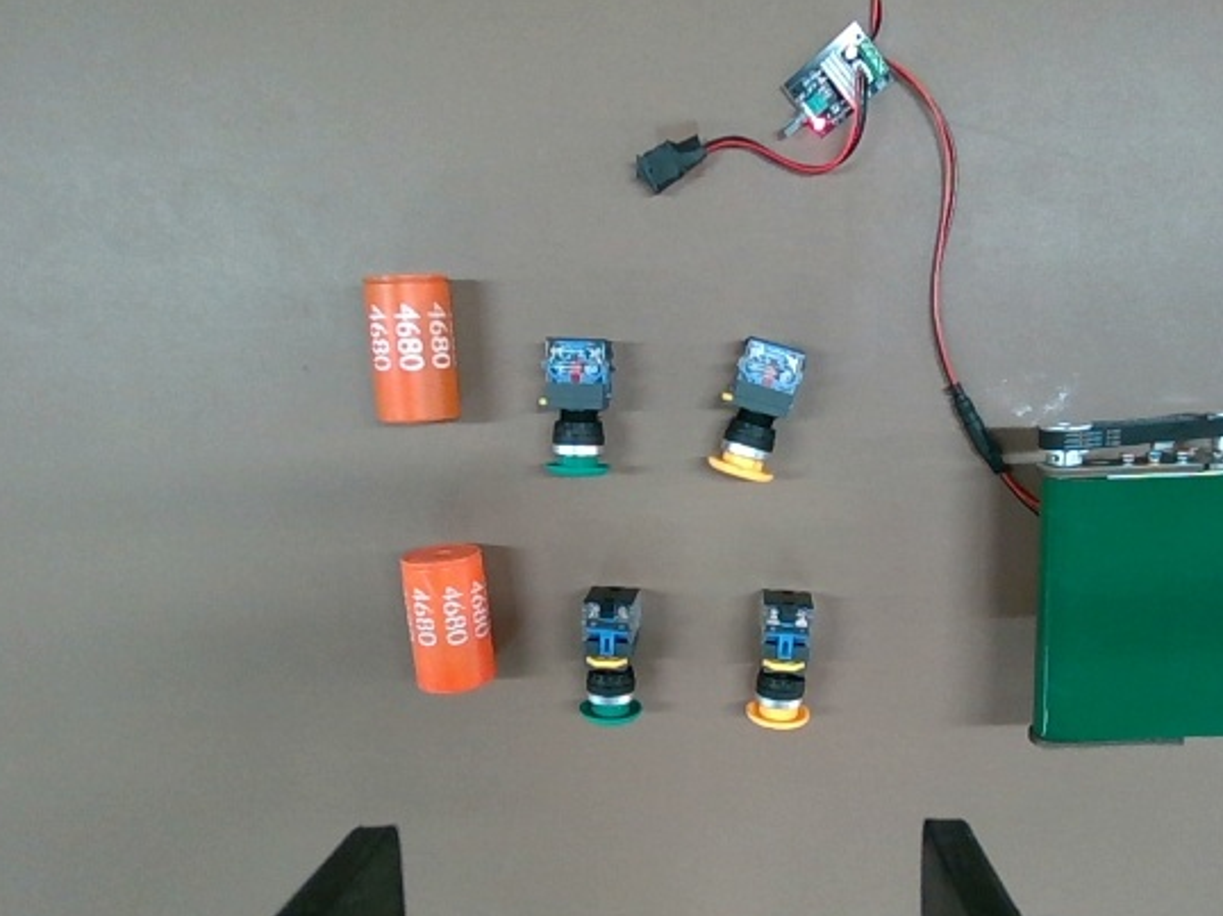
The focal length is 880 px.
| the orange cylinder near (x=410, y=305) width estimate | 1.7 inches |
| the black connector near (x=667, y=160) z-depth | 18.9 inches |
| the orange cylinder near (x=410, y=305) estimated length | 3.1 inches |
